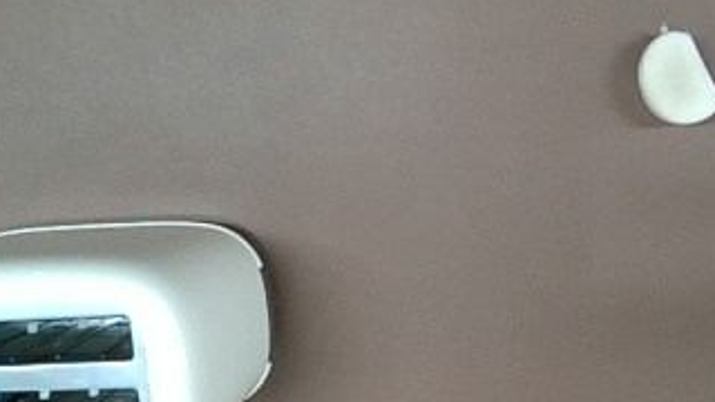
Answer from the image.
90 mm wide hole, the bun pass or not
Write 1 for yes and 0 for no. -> 1
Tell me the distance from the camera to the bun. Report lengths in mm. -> about 572 mm
